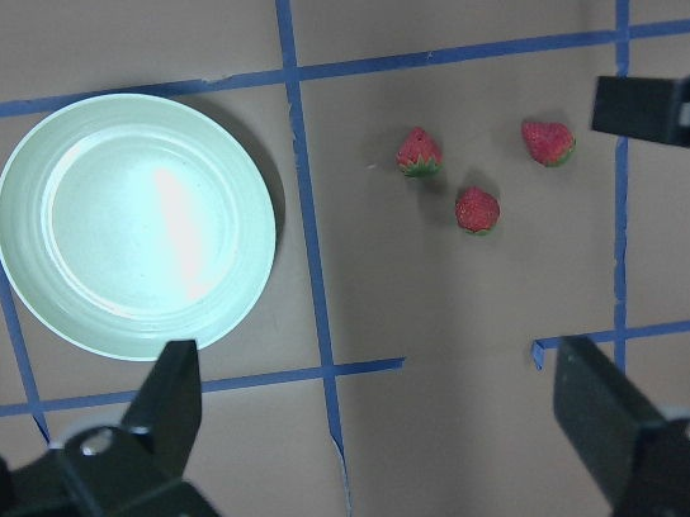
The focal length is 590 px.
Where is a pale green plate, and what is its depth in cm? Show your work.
Location: (136, 219)
Opposite edges: (135, 95), (135, 359)
Size in pixels = 359 − 95 = 264 px
True size ≈ 19.8 cm
Distance = focal length × true size ÷ size in pixels = 590 × 19.8 ÷ 264 = 44.2 cm
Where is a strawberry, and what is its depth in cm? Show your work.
Location: (549, 140)
Opposite edges: (527, 144), (575, 144)
Size in pixels = 575 − 527 = 48 px
True size ≈ 3.2 cm
Distance = focal length × true size ÷ size in pixels = 590 × 3.2 ÷ 48 = 39.3 cm
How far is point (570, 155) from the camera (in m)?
0.421
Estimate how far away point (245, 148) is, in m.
0.434
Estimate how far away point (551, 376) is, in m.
0.490
